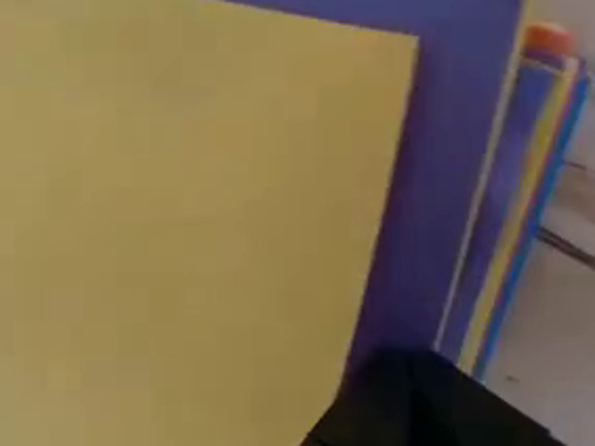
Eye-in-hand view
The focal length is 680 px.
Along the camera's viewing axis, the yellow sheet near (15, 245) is 12 cm out.
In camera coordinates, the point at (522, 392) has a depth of 11 cm.
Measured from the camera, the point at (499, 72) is 10 cm away.
